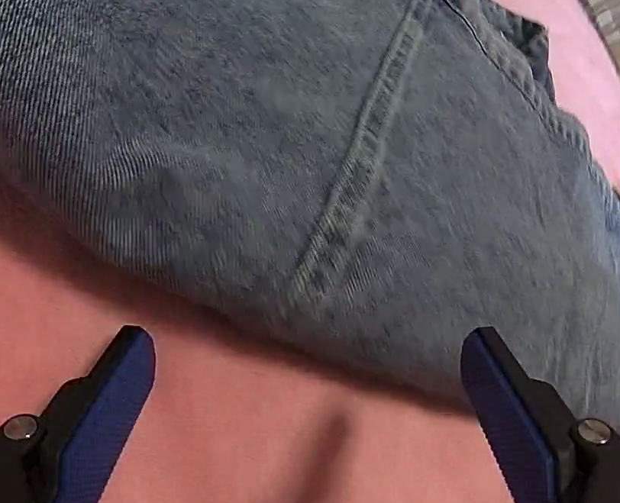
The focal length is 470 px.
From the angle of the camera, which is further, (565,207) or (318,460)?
(565,207)

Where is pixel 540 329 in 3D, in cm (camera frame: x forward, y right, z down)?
(19.3, 10.4, 3.7)

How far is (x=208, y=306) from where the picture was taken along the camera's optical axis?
118mm

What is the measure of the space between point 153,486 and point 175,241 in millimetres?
55

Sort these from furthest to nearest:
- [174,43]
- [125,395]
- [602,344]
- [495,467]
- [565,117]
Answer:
1. [565,117]
2. [602,344]
3. [495,467]
4. [174,43]
5. [125,395]

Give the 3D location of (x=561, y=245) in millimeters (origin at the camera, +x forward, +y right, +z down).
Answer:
(233, 138, -1)

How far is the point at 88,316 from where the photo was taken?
0.095m

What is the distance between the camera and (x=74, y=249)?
0.099 metres

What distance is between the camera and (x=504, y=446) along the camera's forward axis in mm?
87

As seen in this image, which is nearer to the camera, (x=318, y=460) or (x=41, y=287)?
(x=41, y=287)

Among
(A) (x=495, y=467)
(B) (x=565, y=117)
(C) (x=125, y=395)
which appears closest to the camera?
(C) (x=125, y=395)

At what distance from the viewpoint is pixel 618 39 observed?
1389mm

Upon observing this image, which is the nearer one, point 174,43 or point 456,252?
point 174,43

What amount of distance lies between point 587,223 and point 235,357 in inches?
10.71

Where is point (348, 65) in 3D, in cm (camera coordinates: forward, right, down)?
(15.3, 1.4, -6.4)

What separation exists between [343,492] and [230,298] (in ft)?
0.198

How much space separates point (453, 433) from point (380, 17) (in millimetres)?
160

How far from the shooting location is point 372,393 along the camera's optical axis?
134 millimetres

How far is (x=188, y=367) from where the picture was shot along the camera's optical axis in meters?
0.105

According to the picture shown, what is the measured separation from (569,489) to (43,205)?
0.119 meters

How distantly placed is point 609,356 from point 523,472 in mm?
216

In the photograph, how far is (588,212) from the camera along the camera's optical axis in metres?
0.291

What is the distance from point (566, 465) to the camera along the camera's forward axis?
65 mm
